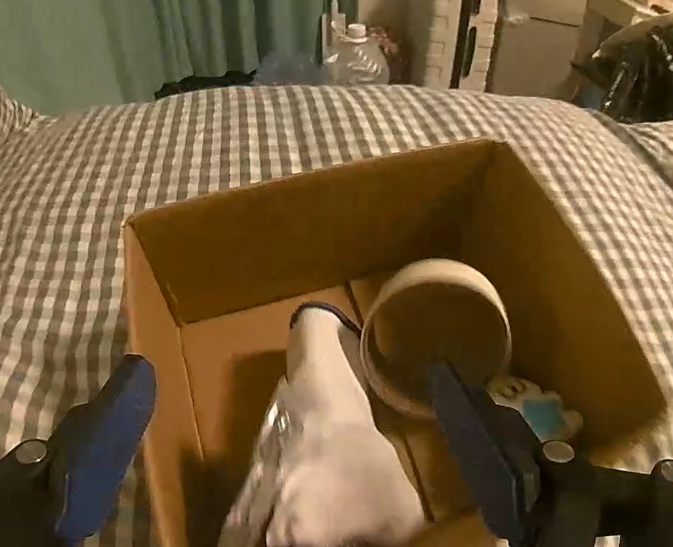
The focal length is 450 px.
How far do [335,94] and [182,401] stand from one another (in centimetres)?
37.5

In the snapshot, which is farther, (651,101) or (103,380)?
(651,101)

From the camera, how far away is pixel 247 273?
259mm

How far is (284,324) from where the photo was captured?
0.945 ft

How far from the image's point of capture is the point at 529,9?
1.424 meters

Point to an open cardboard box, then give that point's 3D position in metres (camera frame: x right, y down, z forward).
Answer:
(311, 214), at (-0.014, -0.032, 0.238)

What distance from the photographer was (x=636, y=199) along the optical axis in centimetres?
38.9

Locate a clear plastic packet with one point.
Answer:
(260, 482)

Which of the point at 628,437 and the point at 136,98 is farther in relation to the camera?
the point at 136,98

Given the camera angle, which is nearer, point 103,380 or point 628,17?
point 103,380

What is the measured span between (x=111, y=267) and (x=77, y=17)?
3.570ft

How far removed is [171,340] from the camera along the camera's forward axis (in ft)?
0.784

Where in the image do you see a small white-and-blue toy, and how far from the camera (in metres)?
[535, 402], 0.225 metres

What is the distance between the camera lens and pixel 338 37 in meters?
1.369

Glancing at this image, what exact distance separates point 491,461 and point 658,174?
529 mm

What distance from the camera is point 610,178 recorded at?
0.402 m

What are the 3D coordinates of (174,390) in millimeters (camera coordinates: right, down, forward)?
(-79, 60, 207)

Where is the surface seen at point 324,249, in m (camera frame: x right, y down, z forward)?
(-0.007, -0.014, 0.266)

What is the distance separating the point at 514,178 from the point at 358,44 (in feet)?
4.300

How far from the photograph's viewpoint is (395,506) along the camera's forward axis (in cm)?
18.4
